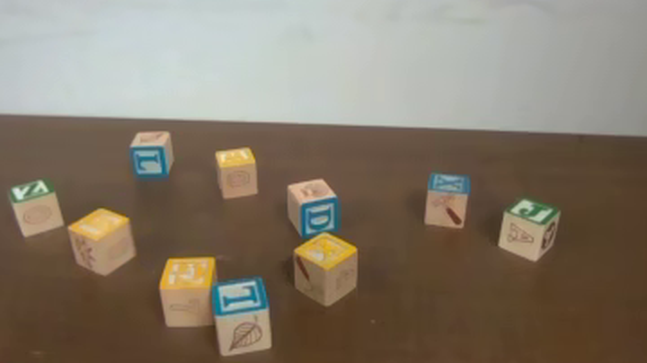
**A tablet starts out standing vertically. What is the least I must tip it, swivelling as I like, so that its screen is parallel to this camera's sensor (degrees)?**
28°

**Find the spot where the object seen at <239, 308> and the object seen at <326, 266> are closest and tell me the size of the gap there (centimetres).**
3.6 cm

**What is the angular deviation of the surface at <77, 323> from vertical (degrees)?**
90°

